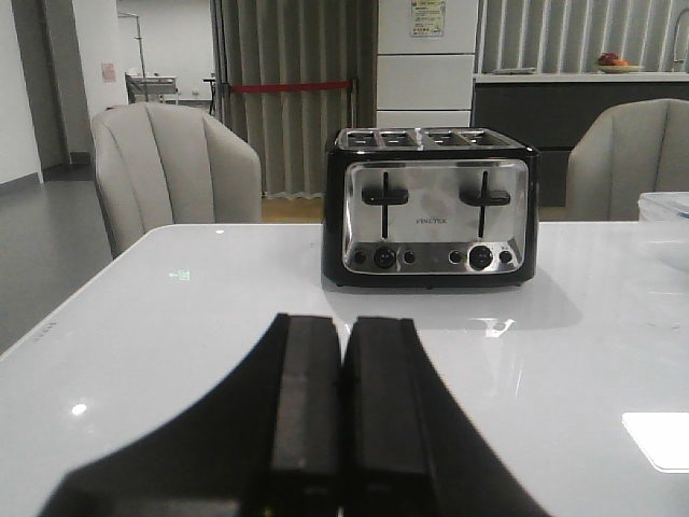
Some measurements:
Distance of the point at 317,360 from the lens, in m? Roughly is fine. 0.10 m
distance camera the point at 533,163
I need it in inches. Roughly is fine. 24 in
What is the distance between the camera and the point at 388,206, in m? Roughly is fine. 0.62 m
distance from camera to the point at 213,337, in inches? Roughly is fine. 21 in
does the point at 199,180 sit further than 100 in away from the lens No
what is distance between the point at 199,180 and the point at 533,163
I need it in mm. 1164 mm
